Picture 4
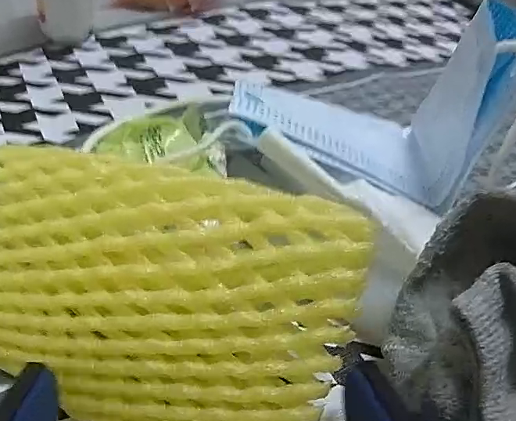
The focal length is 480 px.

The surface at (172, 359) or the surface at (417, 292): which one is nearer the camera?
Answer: surface at (172, 359)
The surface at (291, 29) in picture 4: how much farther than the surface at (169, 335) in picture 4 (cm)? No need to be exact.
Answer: 21
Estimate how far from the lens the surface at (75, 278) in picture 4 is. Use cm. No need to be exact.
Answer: 11
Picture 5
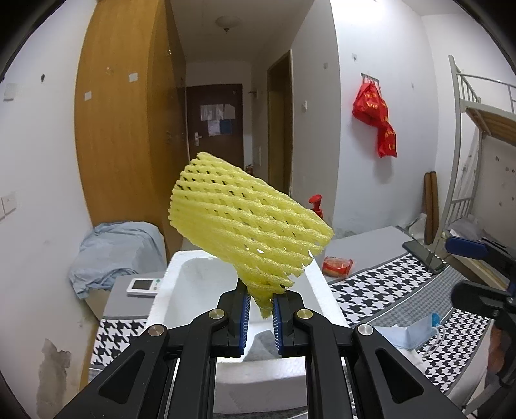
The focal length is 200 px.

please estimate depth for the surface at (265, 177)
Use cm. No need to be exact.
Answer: 305
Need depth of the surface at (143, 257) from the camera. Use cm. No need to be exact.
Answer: 99
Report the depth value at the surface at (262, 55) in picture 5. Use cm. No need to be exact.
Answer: 227
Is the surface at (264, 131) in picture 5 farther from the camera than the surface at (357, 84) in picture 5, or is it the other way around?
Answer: surface at (264, 131) in picture 5
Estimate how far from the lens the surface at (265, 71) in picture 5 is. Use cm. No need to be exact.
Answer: 226
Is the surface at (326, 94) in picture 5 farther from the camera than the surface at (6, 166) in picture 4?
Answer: Yes.
